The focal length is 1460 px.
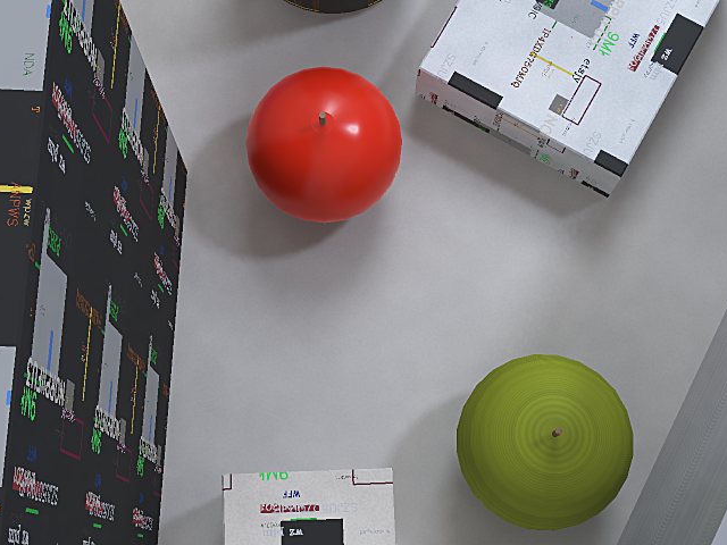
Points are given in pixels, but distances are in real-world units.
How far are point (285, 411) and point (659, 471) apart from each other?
15.6cm

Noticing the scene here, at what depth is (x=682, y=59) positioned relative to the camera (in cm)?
61.3

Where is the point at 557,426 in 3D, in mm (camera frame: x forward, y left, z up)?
(550, -73, -58)

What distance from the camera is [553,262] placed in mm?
629

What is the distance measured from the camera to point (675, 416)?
24.23 inches

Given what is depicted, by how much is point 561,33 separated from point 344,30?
99 mm

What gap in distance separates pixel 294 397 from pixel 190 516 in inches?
2.58

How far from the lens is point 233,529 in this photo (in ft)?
1.738

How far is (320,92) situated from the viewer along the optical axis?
0.583 metres

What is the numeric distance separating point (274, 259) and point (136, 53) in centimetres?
16.2

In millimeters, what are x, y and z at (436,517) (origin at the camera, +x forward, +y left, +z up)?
(606, -30, -102)

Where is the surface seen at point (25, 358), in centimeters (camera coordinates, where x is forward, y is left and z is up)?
(34.8, 8.1, -2.1)

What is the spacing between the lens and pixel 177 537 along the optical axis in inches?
23.74

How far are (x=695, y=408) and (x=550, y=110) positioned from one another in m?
0.135

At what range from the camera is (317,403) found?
2.018 feet

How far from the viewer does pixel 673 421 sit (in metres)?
0.615

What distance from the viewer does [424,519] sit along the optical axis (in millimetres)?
605

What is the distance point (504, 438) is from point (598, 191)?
136 mm
